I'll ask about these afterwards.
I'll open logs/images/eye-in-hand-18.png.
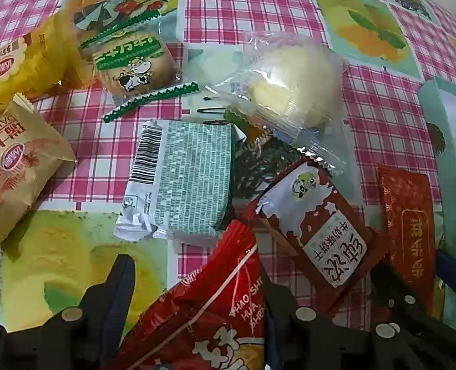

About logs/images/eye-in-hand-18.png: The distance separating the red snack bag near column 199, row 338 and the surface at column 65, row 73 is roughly 18.2 cm.
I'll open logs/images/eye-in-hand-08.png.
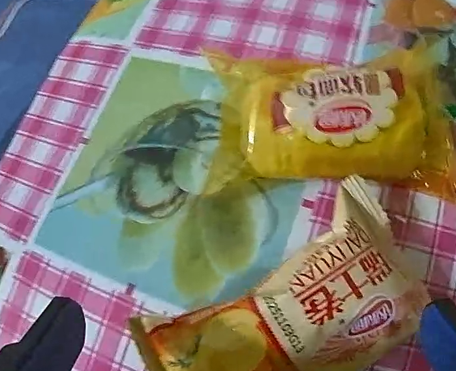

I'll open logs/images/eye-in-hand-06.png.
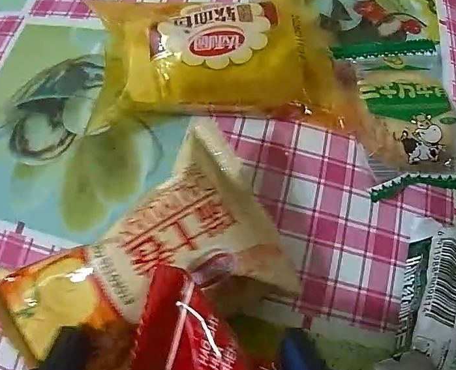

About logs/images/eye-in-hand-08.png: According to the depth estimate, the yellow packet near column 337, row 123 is 13.6 cm from the camera.
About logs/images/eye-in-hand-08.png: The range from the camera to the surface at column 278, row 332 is 11.3 cm.
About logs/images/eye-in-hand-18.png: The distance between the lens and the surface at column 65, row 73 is 15.9 cm.
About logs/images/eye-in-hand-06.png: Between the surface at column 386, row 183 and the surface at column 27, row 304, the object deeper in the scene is the surface at column 386, row 183.
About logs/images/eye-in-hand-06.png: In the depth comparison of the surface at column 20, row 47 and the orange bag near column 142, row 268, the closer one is the orange bag near column 142, row 268.
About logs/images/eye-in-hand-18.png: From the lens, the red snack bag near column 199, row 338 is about 7.5 cm away.
